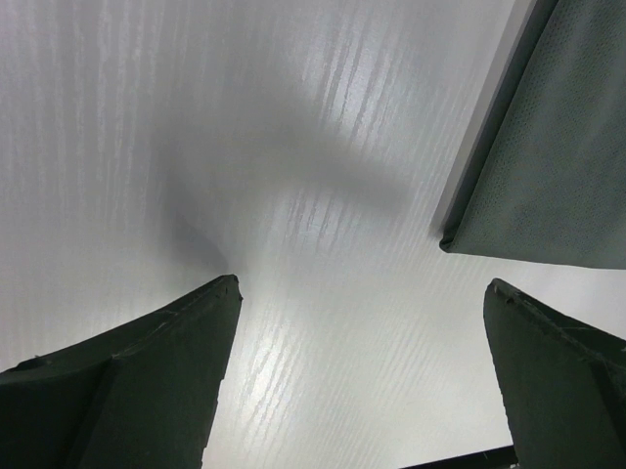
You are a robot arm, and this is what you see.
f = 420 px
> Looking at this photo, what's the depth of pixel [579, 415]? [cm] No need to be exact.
8 centimeters
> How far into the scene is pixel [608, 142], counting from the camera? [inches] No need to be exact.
7 inches
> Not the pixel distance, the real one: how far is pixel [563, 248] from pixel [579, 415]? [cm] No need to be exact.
15 centimeters
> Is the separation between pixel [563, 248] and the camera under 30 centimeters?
Yes
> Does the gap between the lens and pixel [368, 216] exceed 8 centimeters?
Yes
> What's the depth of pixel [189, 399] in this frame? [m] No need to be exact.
0.11 meters
